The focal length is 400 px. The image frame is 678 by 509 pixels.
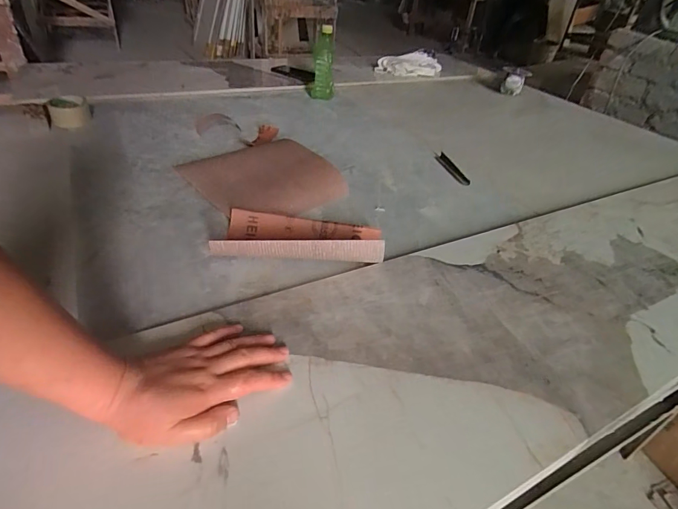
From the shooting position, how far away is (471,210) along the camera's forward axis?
0.726m

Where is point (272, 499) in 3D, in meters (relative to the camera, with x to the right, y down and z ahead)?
(-0.054, 0.199, 0.329)

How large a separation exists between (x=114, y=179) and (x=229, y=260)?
1.064ft

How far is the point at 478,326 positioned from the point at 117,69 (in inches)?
49.54

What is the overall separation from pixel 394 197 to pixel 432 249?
170 mm

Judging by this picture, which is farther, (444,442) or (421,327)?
(421,327)

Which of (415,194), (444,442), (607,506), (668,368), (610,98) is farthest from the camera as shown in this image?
(610,98)

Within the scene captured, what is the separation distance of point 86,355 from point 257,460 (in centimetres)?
16.8

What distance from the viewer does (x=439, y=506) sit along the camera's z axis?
33.4 centimetres

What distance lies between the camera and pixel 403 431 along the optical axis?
38.0cm

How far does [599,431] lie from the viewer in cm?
40.4

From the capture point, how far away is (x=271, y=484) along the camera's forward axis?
0.337m

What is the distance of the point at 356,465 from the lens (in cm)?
35.6

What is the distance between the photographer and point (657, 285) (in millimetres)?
592

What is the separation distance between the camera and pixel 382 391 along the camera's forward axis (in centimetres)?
41.4

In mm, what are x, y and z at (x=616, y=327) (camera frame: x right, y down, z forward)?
(355, 94, 517)

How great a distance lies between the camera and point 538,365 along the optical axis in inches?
18.06

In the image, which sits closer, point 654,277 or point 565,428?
point 565,428

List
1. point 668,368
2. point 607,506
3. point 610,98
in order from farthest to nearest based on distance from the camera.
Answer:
1. point 610,98
2. point 607,506
3. point 668,368

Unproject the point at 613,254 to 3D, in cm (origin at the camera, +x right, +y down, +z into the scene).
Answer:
(43.6, 0.0, 64.2)

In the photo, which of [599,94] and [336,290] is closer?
[336,290]

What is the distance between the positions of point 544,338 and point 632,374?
0.315 ft

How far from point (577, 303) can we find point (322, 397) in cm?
37.7
